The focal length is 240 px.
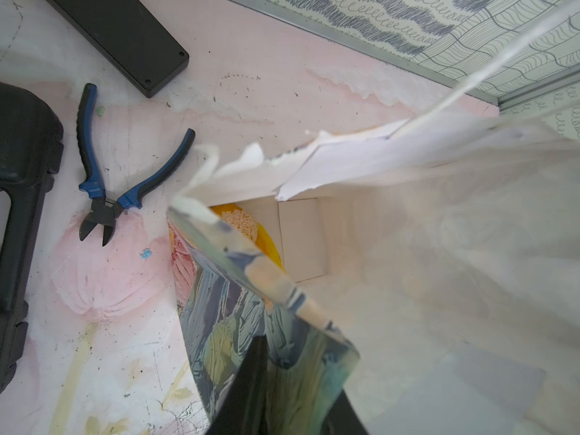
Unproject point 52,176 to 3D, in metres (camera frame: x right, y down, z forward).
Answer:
(-0.223, -0.036, 0.223)

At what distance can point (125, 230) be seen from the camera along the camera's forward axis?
257 mm

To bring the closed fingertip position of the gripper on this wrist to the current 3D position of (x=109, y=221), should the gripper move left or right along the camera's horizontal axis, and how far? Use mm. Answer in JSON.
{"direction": "left", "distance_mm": 177}

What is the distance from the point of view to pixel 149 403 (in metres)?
0.259

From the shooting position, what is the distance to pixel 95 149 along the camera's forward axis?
250 mm

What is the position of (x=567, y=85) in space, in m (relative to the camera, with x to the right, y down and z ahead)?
(0.668, -0.299, 0.593)

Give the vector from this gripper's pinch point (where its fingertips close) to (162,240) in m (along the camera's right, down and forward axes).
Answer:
(-0.142, -0.024, 0.177)

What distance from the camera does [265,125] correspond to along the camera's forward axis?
34.2 centimetres

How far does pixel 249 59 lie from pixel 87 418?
42.6cm

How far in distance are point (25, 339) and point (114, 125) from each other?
208 millimetres

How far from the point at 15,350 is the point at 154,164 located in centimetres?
19.1

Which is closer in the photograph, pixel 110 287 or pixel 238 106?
pixel 110 287

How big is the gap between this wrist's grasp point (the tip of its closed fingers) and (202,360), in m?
0.072

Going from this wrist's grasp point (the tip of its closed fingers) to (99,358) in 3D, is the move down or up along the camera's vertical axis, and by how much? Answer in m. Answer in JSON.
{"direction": "down", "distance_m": 0.083}

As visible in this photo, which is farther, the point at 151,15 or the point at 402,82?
the point at 402,82

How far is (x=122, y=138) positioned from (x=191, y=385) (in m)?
0.270

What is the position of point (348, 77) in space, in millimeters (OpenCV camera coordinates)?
(102, -228, 420)

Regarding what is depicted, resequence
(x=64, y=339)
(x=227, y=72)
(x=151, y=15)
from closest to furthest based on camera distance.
(x=64, y=339) < (x=151, y=15) < (x=227, y=72)

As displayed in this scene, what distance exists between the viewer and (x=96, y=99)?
9.97 inches

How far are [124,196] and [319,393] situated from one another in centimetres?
25.7

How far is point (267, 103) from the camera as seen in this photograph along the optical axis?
346 mm

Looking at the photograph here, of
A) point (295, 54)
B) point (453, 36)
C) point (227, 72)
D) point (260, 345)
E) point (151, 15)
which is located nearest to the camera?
point (260, 345)

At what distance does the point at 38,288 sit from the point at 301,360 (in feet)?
0.932

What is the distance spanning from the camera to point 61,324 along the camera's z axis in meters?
0.230

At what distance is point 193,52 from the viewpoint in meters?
0.303

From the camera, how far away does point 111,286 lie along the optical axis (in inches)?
9.81

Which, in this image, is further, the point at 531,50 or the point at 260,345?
the point at 531,50
